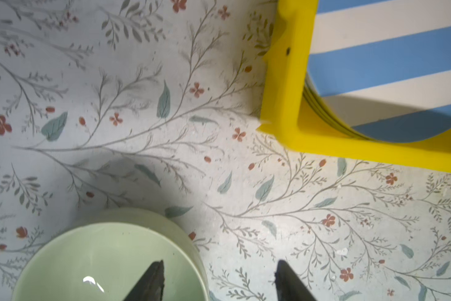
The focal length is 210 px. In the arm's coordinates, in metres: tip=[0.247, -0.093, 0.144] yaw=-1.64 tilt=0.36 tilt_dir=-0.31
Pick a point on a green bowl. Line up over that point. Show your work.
Green bowl: pixel (76, 279)
Where the gripper would land: (204, 188)
Gap right in the image ≈ -0.143 m
Gap up in the image ≈ -0.094 m
Image right, in the arm's axes = (cos(yaw), sin(yaw)) = (cos(-1.64), sin(-1.64)) = (-0.069, -0.998)
Image up, in the arm's axes = (-sin(yaw), cos(yaw)) = (0.998, -0.069)
Move = gap right * image right + gap up * image up = -0.143 * (-0.069, -0.998) + (-0.094) * (0.998, -0.069) = (-0.084, 0.149) m
Target = tip + move = (0.247, -0.093) + (-0.084, 0.149) = (0.163, 0.056) m
Distance to move = sqrt((-0.084)^2 + 0.149^2) = 0.171 m
Lined up already (within 0.02 m)? 0.171 >= 0.02, so no
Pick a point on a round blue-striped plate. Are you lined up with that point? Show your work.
Round blue-striped plate: pixel (410, 52)
Where the gripper would land: (204, 188)
Gap right in the image ≈ 0.183 m
Gap up in the image ≈ 0.124 m
Image right, in the arm's axes = (cos(yaw), sin(yaw)) = (cos(-1.64), sin(-1.64)) = (-0.069, -0.998)
Image up, in the arm's axes = (-sin(yaw), cos(yaw)) = (0.998, -0.069)
Move = gap right * image right + gap up * image up = 0.183 * (-0.069, -0.998) + 0.124 * (0.998, -0.069) = (0.111, -0.191) m
Target = tip + move = (0.247, -0.093) + (0.111, -0.191) = (0.358, -0.284) m
Distance to move = sqrt(0.111^2 + (-0.191)^2) = 0.221 m
Lined up (within 0.02 m)? 0.221 >= 0.02, so no
